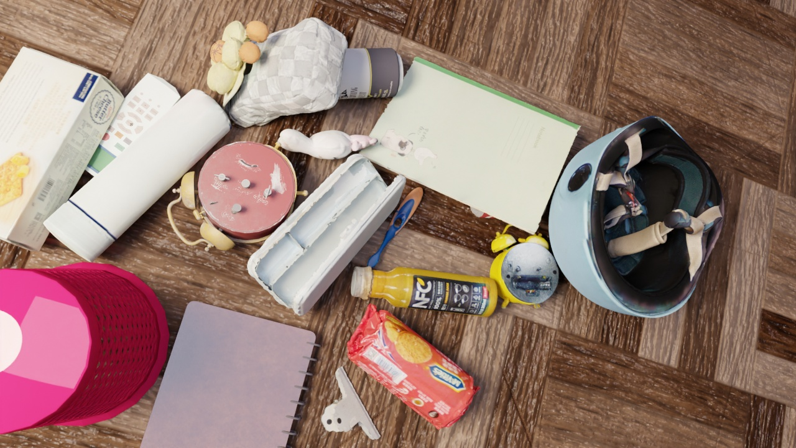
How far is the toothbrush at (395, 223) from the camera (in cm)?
76.4
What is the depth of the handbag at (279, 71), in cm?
67.6
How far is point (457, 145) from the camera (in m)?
0.77
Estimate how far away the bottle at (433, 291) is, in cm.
73.8
